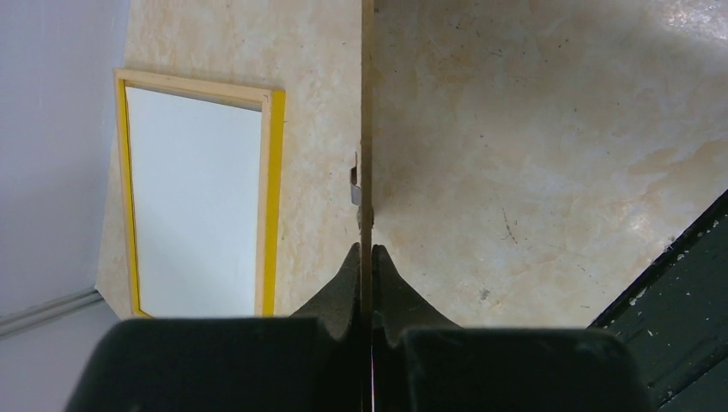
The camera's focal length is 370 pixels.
What's the z-distance of the spot at 421,251 from the camera? Roughly is fine. Answer: Approx. 37 cm
How far is the spot at 522,306 away from the spot at 30,323? Roughly is fine. Answer: Approx. 91 cm
Please report the distance between the lens and the spot at 203,104. Roughly is fine. Answer: Approx. 49 cm
Check whether the distance from the camera to the spot at 682,386 exceeds 20 cm. Reply YES or NO. Answer: YES
